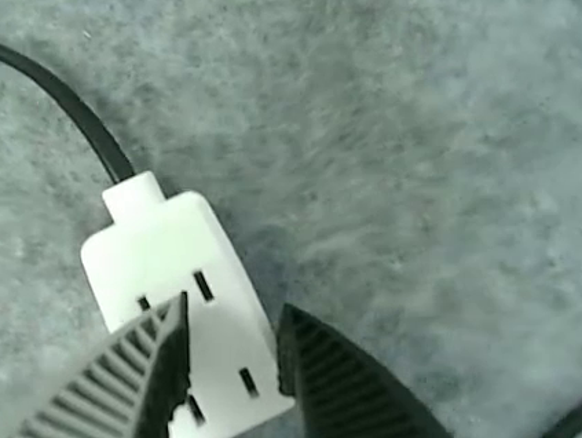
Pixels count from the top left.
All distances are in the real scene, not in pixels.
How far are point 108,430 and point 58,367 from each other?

approx. 56 mm

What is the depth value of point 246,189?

approx. 142 mm

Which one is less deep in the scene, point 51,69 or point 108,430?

point 108,430

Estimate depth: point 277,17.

approx. 142 mm

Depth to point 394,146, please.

approx. 148 mm

